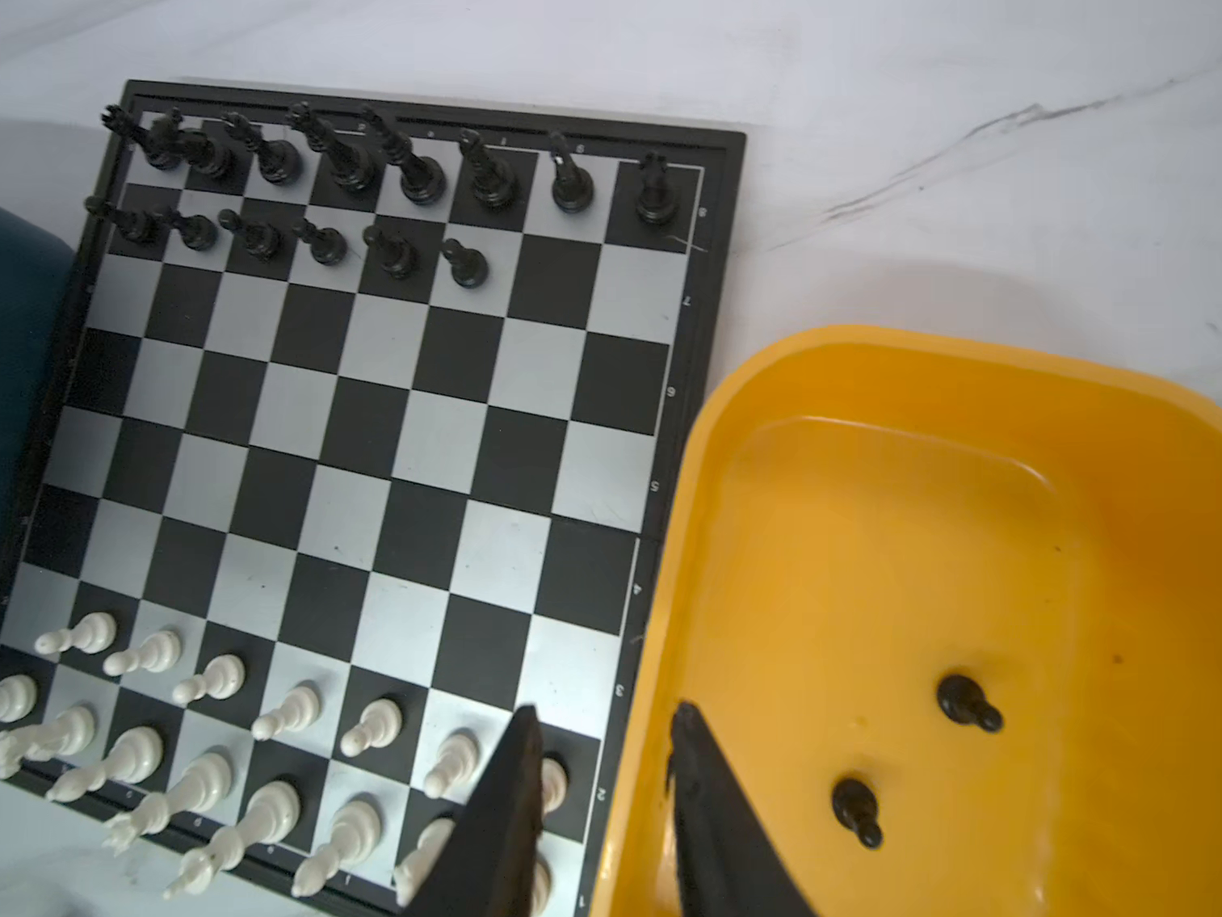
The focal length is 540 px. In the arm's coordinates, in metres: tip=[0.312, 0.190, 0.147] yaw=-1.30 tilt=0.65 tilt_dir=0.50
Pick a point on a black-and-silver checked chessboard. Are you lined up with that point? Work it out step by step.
Black-and-silver checked chessboard: at (349, 473)
Going straight down, the gripper lands at: (636, 644)
Offset right in the image ≈ -0.126 m
Offset up in the image ≈ 0.054 m
Image right, in the arm's axes = (cos(yaw), sin(yaw)) = (cos(-1.30), sin(-1.30)) = (0.267, -0.964)
Image up, in the arm's axes = (-sin(yaw), cos(yaw)) = (0.964, 0.267)
Move = offset right * image right + offset up * image up = -0.126 * (0.267, -0.964) + 0.054 * (0.964, 0.267) = (0.018, 0.136) m
Goal = tip + move = (0.312, 0.190) + (0.018, 0.136) = (0.330, 0.326) m
Distance to move = sqrt(0.018^2 + 0.136^2) = 0.137 m
Lined up (within 0.02 m)? 0.137 >= 0.02, so no
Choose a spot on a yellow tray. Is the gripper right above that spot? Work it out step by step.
Yellow tray: at (1022, 519)
Going straight down, the gripper lands at: (636, 644)
Offset right in the image ≈ 0.141 m
Offset up in the image ≈ 0.033 m
Image right, in the arm's axes = (cos(yaw), sin(yaw)) = (cos(-1.30), sin(-1.30)) = (0.267, -0.964)
Image up, in the arm's axes = (-sin(yaw), cos(yaw)) = (0.964, 0.267)
Move = offset right * image right + offset up * image up = 0.141 * (0.267, -0.964) + 0.033 * (0.964, 0.267) = (0.069, -0.127) m
Goal = tip + move = (0.312, 0.190) + (0.069, -0.127) = (0.381, 0.063) m
Distance to move = sqrt(0.069^2 + (-0.127)^2) = 0.145 m
Lined up (within 0.02 m)? 0.145 >= 0.02, so no
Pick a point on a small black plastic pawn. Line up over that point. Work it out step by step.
Small black plastic pawn: at (392, 250)
Going straight down, the gripper lands at: (636, 644)
Offset right in the image ≈ -0.103 m
Offset up in the image ≈ 0.140 m
Image right, in the arm's axes = (cos(yaw), sin(yaw)) = (cos(-1.30), sin(-1.30)) = (0.267, -0.964)
Image up, in the arm's axes = (-sin(yaw), cos(yaw)) = (0.964, 0.267)
Move = offset right * image right + offset up * image up = -0.103 * (0.267, -0.964) + 0.140 * (0.964, 0.267) = (0.107, 0.137) m
Goal = tip + move = (0.312, 0.190) + (0.107, 0.137) = (0.419, 0.327) m
Distance to move = sqrt(0.107^2 + 0.137^2) = 0.174 m
Lined up to begin with (within 0.02 m)? 0.174 >= 0.02, so no
